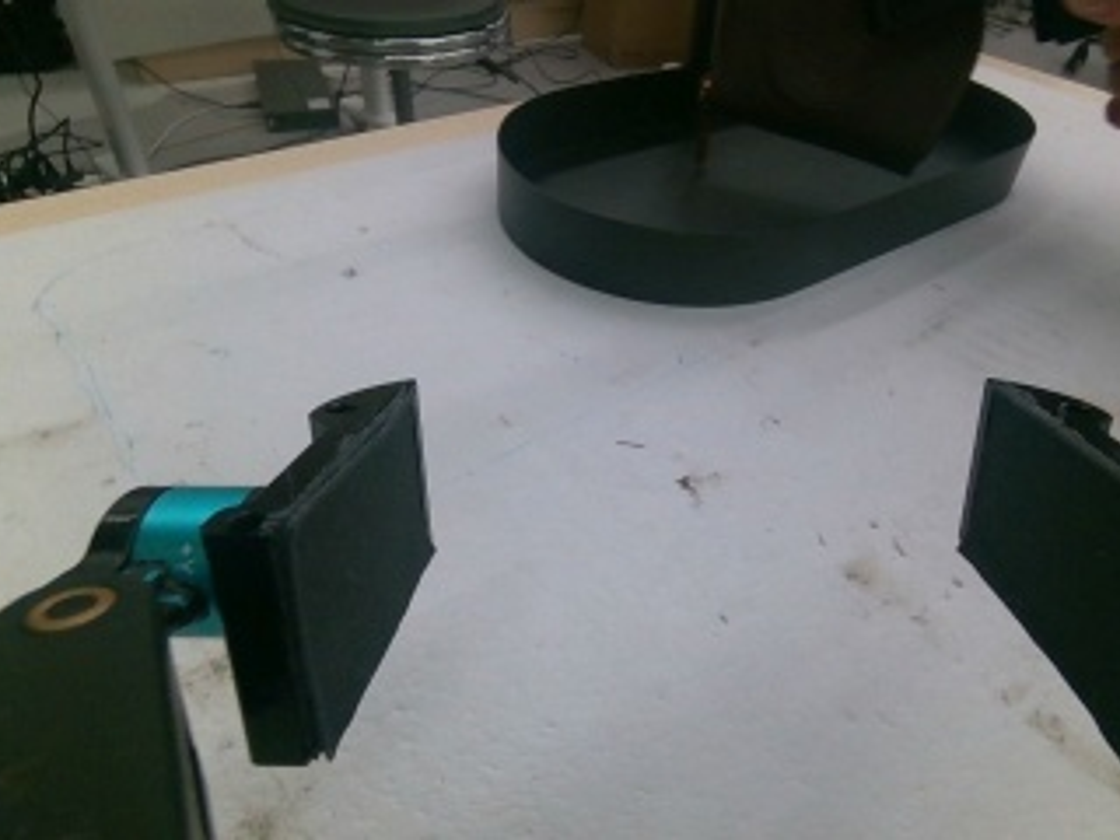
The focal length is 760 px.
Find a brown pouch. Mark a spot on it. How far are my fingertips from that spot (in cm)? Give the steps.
Where the fingertips would meet: at (695, 470), depth ≈ 11.4 cm
Brown pouch: at (838, 71), depth ≈ 31.7 cm
Ahead = object depth − fingertip depth = 31.7 − 11.4 = 20.3 cm
Right of the fingertips ≈ 7.7 cm
Down from the fingertips ≈ -15.3 cm
Straight-line distance = √(ahead² + right² + down²) = √(20.3² + 7.7² + (-15.3)²) = 26.6 cm
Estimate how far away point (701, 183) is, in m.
0.365
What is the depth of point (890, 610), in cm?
18.7
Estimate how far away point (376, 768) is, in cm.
14.8
